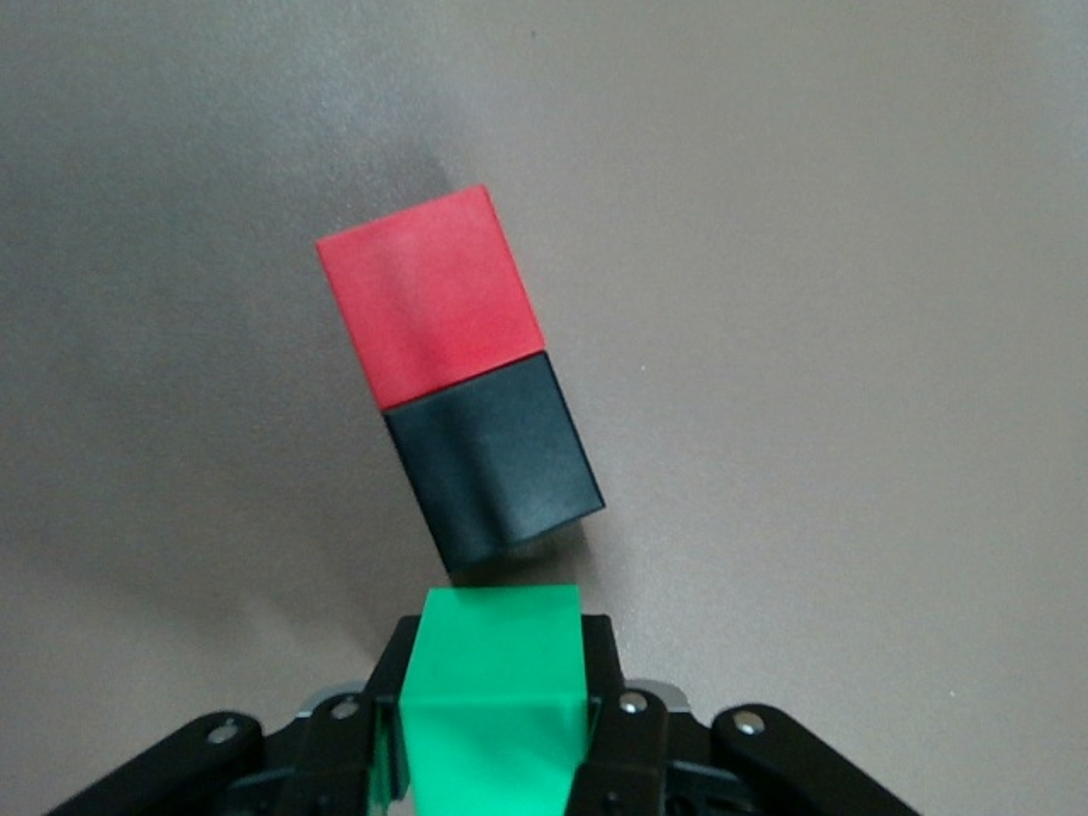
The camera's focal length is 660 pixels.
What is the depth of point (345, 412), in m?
0.157
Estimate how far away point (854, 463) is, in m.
0.179
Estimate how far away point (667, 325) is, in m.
0.171
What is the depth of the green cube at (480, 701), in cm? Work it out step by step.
True span ≈ 3.3 cm
Edge pixels: (400, 701), (587, 701)
Span in pixels = 587 - 400 = 187 px
Distance = focal length * true span / span in pixels = 660 * 3.3 / 187 = 11.6 cm
